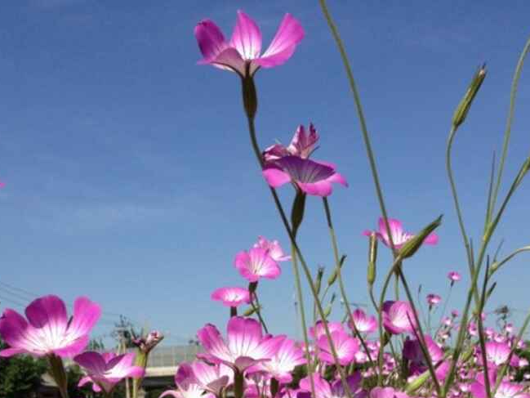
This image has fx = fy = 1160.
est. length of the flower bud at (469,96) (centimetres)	3.1
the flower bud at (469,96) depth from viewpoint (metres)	0.528
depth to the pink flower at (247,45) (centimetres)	49.8
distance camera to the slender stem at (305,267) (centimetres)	47.7
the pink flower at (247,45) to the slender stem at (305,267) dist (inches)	3.9
